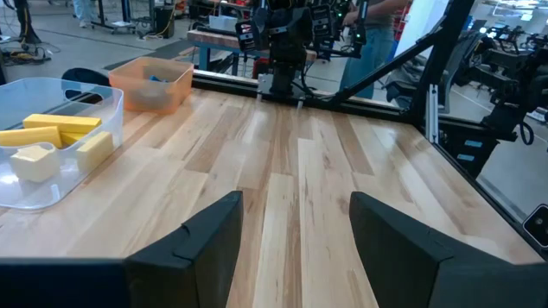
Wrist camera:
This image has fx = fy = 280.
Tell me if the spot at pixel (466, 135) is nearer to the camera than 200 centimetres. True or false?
True.
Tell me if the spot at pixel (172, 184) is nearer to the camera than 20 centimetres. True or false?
False.
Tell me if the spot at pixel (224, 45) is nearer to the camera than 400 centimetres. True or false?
True.
